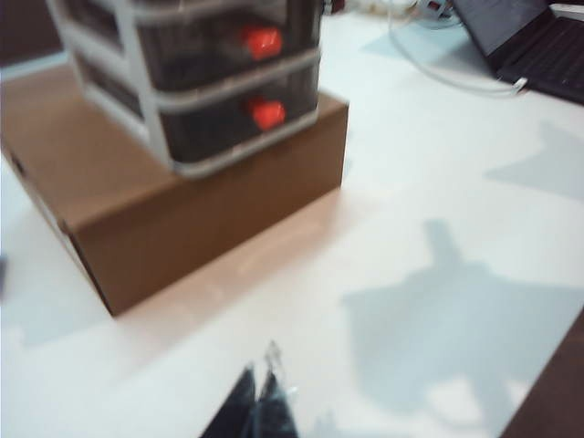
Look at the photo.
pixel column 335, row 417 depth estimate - 249 millimeters
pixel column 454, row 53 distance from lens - 661 millimeters
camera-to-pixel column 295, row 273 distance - 331 millimeters
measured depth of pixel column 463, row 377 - 269 millimeters
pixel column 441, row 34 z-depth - 723 millimeters
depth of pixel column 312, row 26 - 286 millimeters
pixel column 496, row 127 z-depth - 498 millimeters
